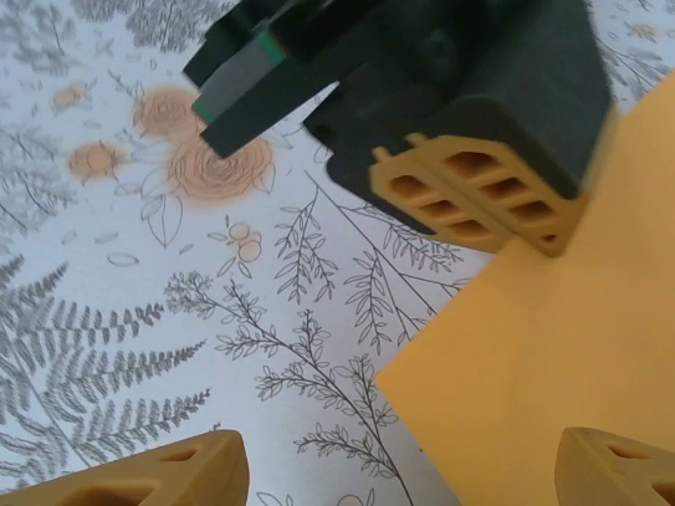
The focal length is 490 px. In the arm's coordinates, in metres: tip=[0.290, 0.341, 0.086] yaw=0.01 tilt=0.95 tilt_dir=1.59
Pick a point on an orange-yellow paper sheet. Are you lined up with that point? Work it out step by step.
Orange-yellow paper sheet: pixel (648, 336)
Going straight down, the gripper lands at: (405, 487)
Error right in the picture ≈ 0.078 m
Error up in the picture ≈ 0.042 m
Picture right, in the arm's axes = (cos(yaw), sin(yaw)) = (cos(0.01), sin(0.01)) = (1.000, 0.010)
Picture up, in the arm's axes = (-sin(yaw), cos(yaw)) = (-0.010, 1.000)
Move = error right × picture right + error up × picture up = 0.078 × (1.000, 0.010) + 0.042 × (-0.010, 1.000) = (0.078, 0.043) m
New position = tip + move = (0.290, 0.341) + (0.078, 0.043) = (0.368, 0.384) m
Distance to move = √(0.078² + 0.043²) = 0.089 m
Lined up (within 0.02 m)? 0.089 ≥ 0.02, so no
